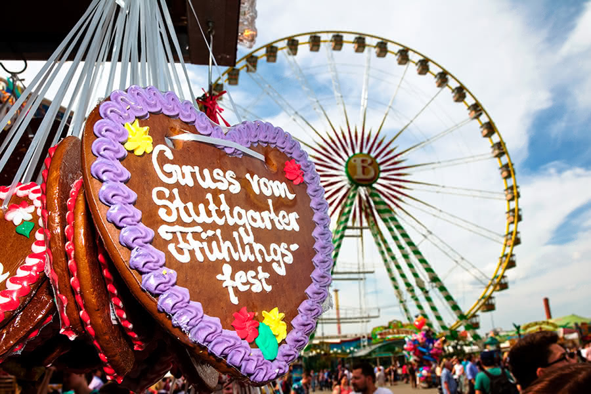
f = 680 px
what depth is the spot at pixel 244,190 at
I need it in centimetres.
65
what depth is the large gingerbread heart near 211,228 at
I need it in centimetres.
60
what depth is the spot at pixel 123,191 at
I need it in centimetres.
56
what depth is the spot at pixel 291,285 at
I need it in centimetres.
65
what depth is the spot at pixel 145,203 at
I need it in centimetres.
57
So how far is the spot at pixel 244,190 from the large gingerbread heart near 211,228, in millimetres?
67
